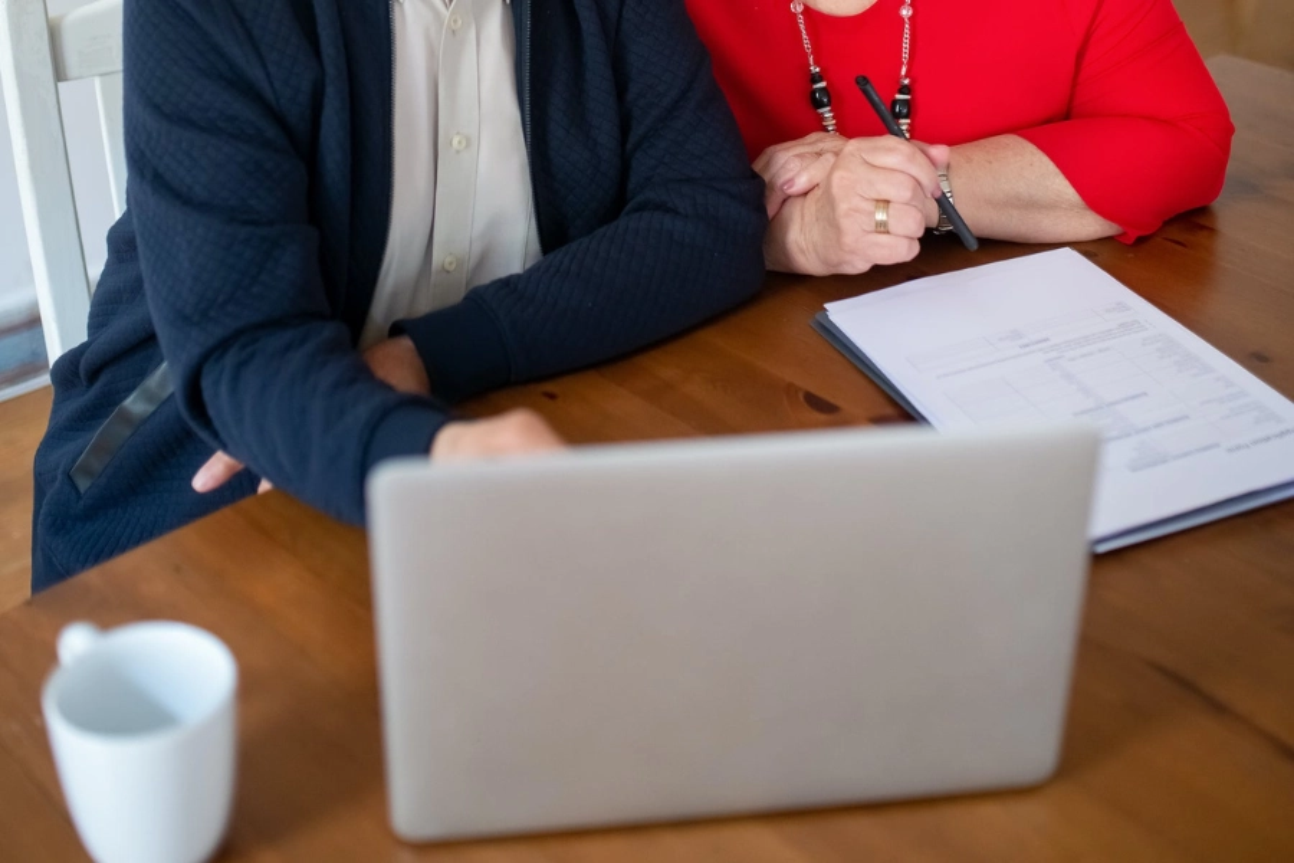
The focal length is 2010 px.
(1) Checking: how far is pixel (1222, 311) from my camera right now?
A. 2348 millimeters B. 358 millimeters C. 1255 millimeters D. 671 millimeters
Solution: C
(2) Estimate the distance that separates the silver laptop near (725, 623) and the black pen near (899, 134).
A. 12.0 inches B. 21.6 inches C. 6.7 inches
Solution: B
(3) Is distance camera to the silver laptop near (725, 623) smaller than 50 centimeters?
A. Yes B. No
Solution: B
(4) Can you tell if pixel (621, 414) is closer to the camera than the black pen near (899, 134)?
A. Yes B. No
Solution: A
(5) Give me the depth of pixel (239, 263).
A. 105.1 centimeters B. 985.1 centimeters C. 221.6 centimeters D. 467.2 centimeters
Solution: A
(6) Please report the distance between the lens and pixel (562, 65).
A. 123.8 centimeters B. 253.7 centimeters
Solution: A
